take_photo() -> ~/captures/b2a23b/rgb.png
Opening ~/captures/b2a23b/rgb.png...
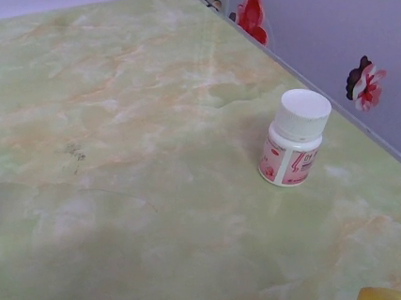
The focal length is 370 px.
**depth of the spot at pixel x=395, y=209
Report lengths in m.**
0.214 metres

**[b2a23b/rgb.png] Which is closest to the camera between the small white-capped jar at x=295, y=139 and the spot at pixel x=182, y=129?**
the small white-capped jar at x=295, y=139

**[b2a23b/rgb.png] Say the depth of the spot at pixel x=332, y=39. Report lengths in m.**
0.356 metres

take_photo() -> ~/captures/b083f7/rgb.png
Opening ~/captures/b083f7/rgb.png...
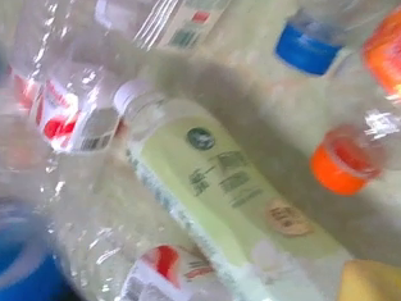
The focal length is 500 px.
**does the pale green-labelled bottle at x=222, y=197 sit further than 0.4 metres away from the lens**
no

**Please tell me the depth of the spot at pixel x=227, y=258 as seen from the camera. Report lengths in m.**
0.271 metres

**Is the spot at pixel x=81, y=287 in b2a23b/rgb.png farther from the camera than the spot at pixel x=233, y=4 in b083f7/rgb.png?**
no

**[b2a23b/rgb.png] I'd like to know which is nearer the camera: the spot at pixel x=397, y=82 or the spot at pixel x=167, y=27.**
the spot at pixel x=397, y=82

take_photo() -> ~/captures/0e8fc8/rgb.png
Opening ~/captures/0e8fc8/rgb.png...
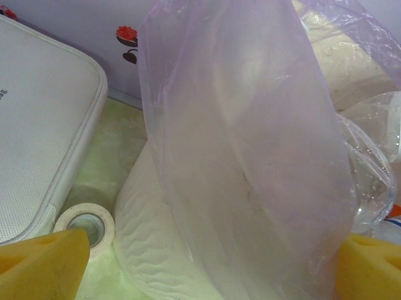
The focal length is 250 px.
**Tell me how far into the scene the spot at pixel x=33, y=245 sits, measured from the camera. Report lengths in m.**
0.076 metres

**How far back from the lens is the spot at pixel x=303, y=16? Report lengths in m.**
0.210 metres

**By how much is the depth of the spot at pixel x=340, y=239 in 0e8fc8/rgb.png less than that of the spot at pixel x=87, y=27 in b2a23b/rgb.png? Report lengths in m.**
0.272 metres

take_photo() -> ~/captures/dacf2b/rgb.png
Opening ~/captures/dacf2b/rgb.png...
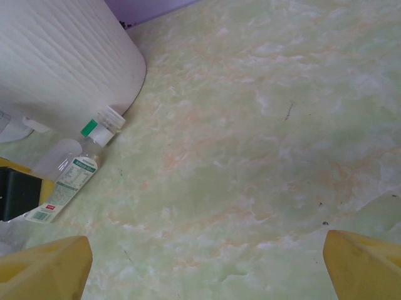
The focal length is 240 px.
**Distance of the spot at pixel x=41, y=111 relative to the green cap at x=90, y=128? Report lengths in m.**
0.065 metres

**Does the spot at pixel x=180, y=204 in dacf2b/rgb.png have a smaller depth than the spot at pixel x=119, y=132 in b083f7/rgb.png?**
yes

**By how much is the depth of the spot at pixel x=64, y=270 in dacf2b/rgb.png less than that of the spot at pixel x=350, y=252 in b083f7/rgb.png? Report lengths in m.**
0.214 metres

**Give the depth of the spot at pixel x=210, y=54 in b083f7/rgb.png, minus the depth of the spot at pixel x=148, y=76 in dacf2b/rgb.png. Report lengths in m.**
-0.100 metres

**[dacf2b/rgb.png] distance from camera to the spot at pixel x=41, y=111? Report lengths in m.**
0.336 metres

